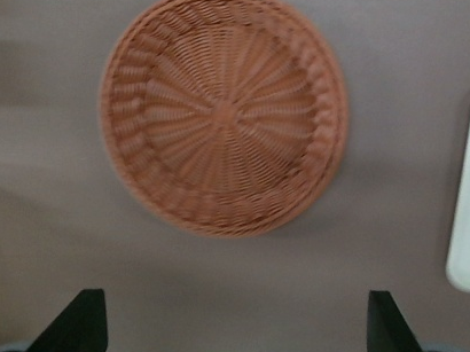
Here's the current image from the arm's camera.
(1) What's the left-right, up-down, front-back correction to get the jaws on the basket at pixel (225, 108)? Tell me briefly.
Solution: I'd say 4.6 centimeters left, 4.3 centimeters up and 40.3 centimeters forward.
